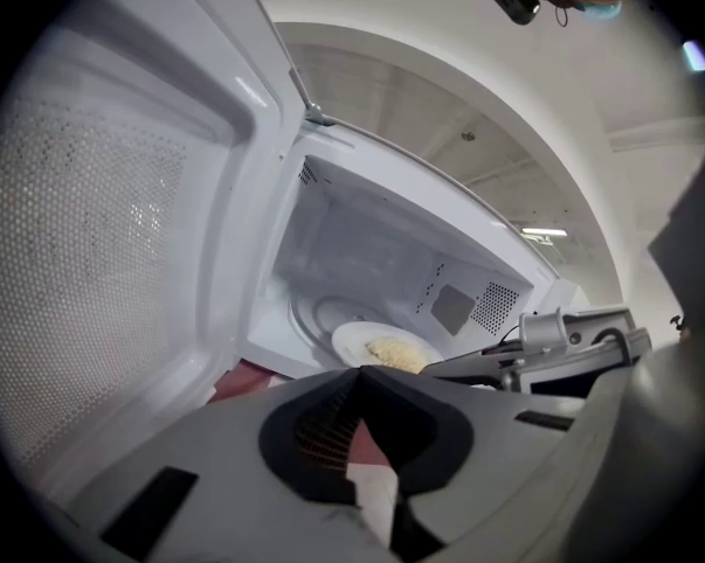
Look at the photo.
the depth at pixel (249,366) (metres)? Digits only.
0.170
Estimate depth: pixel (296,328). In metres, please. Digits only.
0.199
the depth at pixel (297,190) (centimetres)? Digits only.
13.6
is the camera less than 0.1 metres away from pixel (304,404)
Yep.
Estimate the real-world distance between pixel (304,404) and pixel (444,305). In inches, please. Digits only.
12.8
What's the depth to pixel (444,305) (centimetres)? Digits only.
31.9
